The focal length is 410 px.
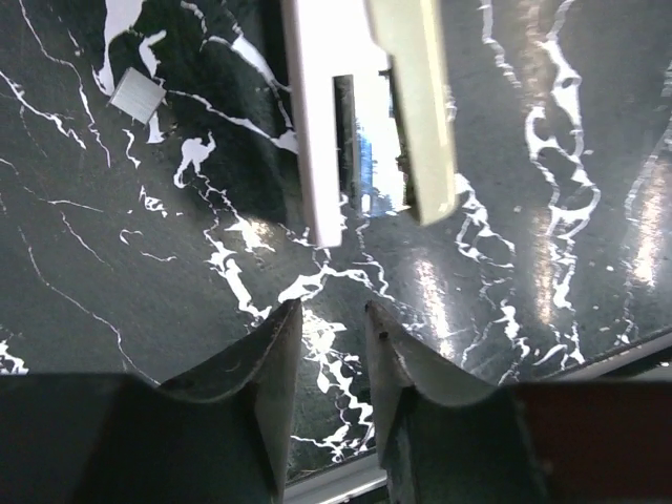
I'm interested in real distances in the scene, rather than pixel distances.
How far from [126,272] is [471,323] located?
7.03 inches

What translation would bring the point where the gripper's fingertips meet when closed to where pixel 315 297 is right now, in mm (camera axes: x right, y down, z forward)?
(-9, 1, 48)

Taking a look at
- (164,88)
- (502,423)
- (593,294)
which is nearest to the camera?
(502,423)

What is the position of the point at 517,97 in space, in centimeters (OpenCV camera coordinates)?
(7.3, -6.4, 16.4)

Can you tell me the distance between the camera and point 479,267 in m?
0.210

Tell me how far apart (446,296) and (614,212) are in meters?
0.097

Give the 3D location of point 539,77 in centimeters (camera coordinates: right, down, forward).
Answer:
(8.0, -7.1, 16.1)

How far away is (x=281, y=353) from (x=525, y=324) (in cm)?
19.7

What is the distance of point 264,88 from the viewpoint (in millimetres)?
142

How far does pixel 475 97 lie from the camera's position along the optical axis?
0.525 ft

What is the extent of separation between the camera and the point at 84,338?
0.591ft

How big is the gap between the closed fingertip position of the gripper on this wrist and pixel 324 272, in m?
0.043

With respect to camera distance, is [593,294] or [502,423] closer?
[502,423]

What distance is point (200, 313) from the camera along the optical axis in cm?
18.7

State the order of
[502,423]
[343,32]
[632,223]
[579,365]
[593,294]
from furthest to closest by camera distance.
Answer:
1. [579,365]
2. [593,294]
3. [632,223]
4. [343,32]
5. [502,423]

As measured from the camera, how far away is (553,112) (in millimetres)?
172

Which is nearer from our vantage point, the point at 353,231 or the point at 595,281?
the point at 353,231

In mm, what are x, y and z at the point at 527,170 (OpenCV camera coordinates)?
(86, -39, 184)

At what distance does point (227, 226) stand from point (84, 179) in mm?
53

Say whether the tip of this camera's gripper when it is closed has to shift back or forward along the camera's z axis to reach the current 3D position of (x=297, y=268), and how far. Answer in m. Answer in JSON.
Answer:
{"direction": "forward", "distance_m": 0.036}

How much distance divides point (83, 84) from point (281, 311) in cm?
9.6

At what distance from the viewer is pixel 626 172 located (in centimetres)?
19.8

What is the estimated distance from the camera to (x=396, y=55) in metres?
0.118

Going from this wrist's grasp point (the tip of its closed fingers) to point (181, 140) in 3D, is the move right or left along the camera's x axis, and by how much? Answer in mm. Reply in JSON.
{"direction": "left", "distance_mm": 54}

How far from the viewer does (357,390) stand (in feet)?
0.795

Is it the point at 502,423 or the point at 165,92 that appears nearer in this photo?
the point at 502,423

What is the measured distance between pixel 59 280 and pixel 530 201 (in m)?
0.209
